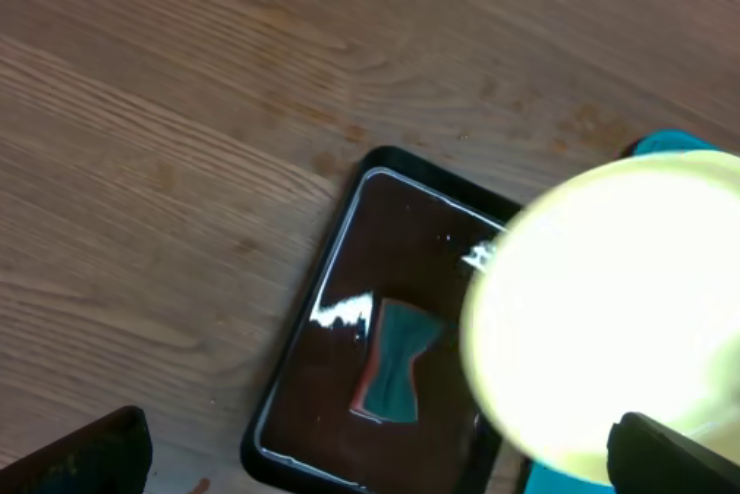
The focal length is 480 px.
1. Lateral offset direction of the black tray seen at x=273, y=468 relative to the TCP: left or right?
left
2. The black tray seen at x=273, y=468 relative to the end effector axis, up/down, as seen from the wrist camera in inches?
9.2 inches down
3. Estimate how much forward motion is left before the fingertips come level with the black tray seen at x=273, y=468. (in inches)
7.6 inches
